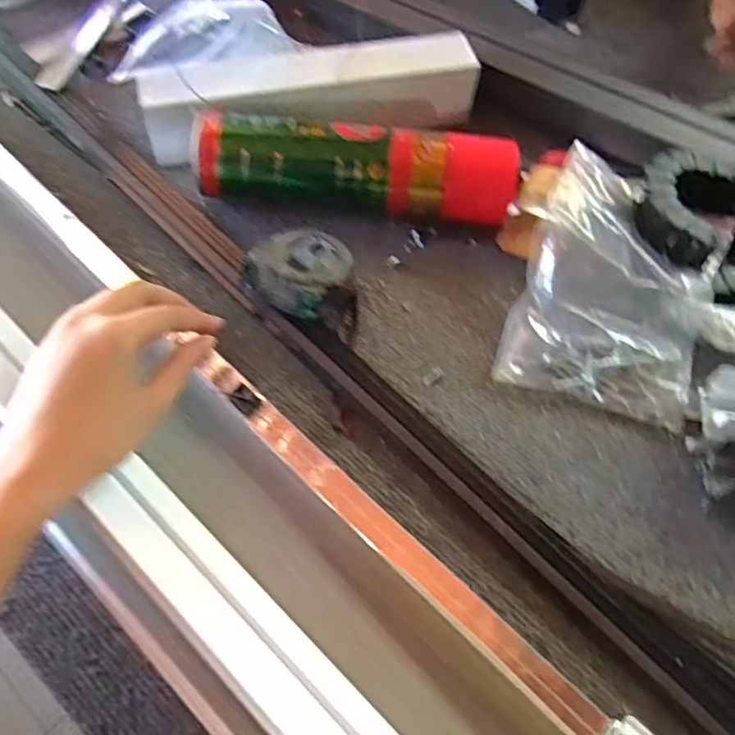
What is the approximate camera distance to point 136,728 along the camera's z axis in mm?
358

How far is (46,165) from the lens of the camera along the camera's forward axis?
564 millimetres

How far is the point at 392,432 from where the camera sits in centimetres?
44.5

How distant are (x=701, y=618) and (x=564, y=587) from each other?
0.09 meters

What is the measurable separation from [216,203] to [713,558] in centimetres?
45.7

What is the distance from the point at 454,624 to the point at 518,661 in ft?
0.12

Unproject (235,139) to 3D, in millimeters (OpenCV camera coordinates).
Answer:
(-100, -173, 490)

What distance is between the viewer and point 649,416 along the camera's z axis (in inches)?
18.05

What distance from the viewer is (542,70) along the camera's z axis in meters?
0.56

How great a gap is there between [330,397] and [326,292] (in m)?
0.07

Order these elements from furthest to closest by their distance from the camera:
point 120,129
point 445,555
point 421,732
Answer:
point 120,129
point 445,555
point 421,732

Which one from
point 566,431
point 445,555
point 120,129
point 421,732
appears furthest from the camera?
point 120,129

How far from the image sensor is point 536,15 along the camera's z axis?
70.8 centimetres

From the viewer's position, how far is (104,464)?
35.4 cm

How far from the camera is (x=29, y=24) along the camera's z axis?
0.65 meters

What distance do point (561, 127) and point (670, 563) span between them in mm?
373

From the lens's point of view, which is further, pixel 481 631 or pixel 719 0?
pixel 719 0

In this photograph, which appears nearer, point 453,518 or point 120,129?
point 453,518

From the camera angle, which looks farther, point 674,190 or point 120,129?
point 120,129

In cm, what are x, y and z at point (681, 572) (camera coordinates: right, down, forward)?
(19.8, 12.9, 40.7)

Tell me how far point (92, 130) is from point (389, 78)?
0.28m

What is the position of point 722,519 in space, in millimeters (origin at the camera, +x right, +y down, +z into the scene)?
(233, 100, 424)

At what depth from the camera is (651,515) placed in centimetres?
42.3
